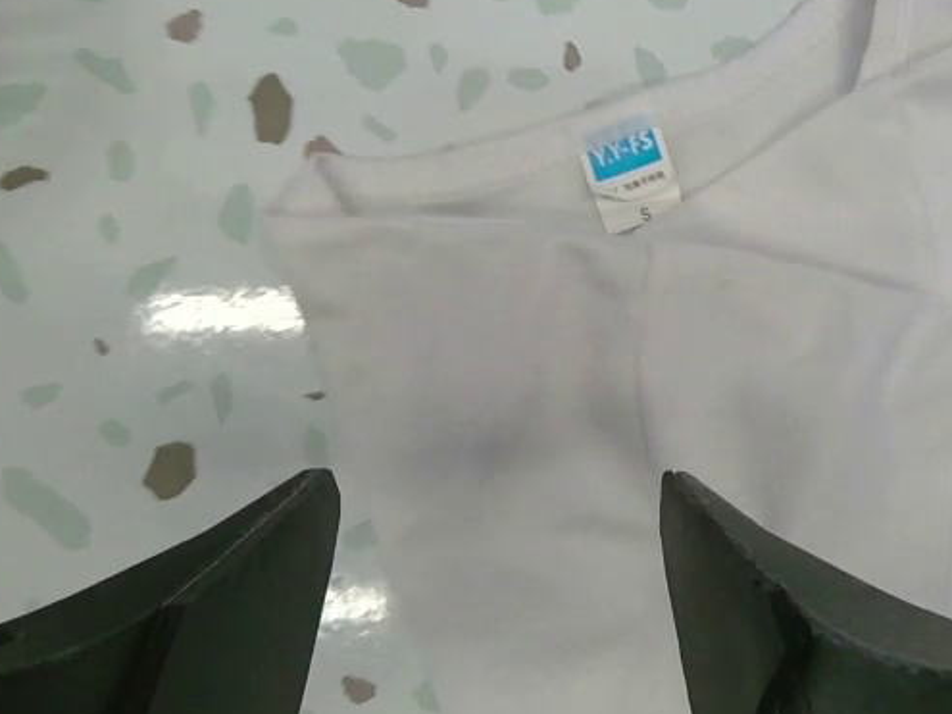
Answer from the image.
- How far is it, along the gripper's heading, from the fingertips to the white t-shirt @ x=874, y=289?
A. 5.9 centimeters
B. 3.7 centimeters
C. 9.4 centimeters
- C. 9.4 centimeters
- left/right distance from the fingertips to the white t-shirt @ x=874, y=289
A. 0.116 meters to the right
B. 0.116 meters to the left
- A. 0.116 meters to the right
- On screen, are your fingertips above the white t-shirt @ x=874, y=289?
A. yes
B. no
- B. no
